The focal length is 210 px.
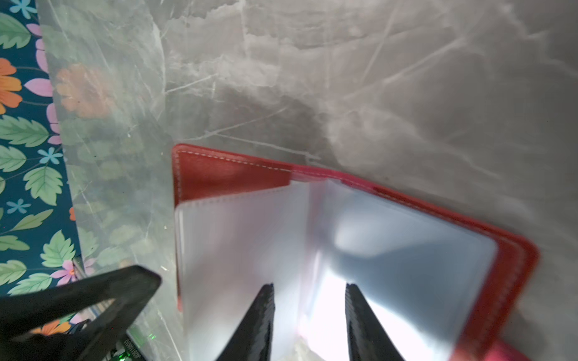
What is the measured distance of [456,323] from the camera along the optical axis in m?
0.09

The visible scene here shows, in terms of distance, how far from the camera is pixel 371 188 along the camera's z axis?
9.9 cm

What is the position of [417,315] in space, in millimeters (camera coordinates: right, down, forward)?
(60, 59, 94)

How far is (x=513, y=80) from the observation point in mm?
63

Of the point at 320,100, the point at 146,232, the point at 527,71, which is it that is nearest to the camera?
the point at 527,71

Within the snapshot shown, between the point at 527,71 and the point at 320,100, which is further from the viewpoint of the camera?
the point at 320,100

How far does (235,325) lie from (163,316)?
0.24m

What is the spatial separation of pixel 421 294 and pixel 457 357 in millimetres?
28

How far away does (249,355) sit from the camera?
0.214ft

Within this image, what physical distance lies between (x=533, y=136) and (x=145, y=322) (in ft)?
1.43

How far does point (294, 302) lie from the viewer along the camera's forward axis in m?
0.13

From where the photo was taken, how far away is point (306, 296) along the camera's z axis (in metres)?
0.13

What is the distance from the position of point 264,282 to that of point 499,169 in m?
0.11

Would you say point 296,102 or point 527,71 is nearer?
point 527,71

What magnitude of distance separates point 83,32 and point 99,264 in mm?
357

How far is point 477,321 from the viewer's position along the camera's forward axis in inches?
3.21

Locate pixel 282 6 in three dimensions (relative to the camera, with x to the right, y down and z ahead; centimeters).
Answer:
(-0.3, -8.6, 10.9)

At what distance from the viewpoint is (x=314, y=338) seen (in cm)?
13.6

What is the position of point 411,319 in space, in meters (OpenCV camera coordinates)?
(0.058, 0.061, 0.096)

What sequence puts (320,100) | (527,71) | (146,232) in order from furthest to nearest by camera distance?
1. (146,232)
2. (320,100)
3. (527,71)

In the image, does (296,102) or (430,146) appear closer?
(430,146)

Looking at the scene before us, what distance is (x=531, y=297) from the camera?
0.232 feet
